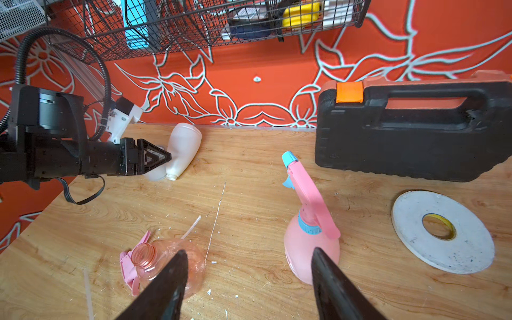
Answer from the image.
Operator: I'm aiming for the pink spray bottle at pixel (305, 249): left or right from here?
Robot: right
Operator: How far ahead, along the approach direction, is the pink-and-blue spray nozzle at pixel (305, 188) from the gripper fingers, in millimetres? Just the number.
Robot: 85
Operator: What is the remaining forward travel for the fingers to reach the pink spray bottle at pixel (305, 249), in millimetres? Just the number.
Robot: 94
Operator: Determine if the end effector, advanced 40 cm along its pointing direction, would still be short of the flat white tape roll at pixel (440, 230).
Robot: no
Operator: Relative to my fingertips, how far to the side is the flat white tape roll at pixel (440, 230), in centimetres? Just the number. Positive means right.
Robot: 31.0
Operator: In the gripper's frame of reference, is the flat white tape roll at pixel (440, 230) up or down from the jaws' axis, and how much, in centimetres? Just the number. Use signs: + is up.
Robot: -14.5
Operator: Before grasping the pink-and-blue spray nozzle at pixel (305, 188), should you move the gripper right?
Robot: yes
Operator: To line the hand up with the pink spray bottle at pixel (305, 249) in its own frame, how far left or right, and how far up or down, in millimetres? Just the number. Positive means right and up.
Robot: 69, -115
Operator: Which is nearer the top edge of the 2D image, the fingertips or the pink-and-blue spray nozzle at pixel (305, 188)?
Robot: the pink-and-blue spray nozzle at pixel (305, 188)
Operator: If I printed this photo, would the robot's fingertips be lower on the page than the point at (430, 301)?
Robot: no
